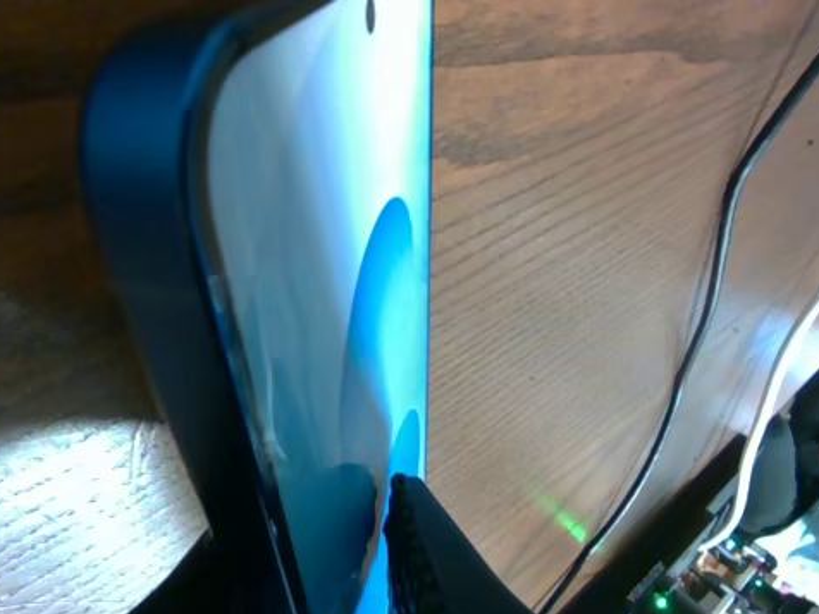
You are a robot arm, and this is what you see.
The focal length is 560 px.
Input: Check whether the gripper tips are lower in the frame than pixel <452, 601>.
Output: no
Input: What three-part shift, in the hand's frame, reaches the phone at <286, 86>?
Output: left 0.5 cm, then up 6.7 cm, then forward 0.1 cm
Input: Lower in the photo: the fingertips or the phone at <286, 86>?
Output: the fingertips
